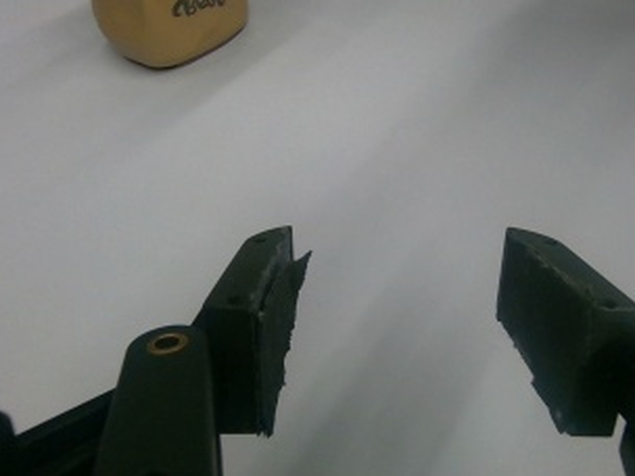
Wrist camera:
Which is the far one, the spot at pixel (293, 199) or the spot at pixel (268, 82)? The spot at pixel (268, 82)
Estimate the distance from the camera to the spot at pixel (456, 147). Around 0.227 meters
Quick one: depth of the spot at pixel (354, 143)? Around 0.231 meters
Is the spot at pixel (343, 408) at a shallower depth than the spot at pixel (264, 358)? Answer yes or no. No
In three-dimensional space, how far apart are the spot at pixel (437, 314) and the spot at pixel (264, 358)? Around 0.117 meters
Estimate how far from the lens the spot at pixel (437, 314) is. Around 0.179 meters
